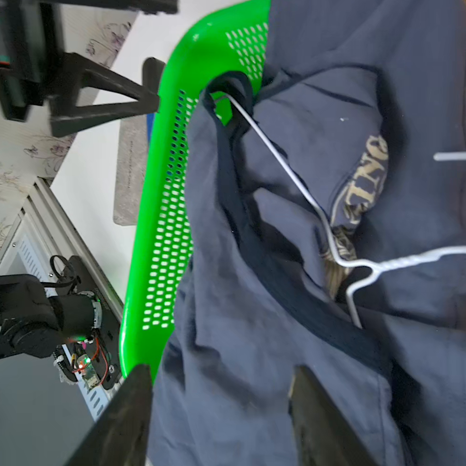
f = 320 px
In the end effector's frame, what is the left/right and up/down move toward the bright green perforated plastic basket located at (222, 45)? I need it in centimetres. A rough figure will do.
Answer: The offset is 0 cm to the right and 8 cm up.
Where along the depth axis is the bright green perforated plastic basket located at (222, 45), counting from the camera? I need it in centimetres. A rough figure will do.
Answer: That's 35 cm.
